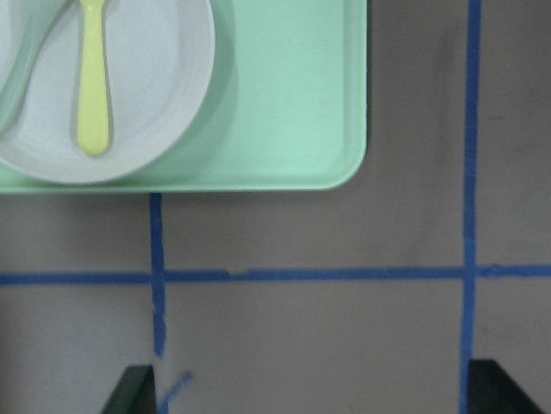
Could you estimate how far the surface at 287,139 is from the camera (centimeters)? about 38.6 centimeters
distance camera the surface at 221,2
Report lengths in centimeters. about 37.5 centimeters
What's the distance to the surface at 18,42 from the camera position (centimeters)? about 37.2 centimeters
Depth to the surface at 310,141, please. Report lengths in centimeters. about 38.7 centimeters
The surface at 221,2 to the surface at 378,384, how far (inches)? about 12.6 inches
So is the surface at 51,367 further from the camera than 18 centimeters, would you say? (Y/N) Y
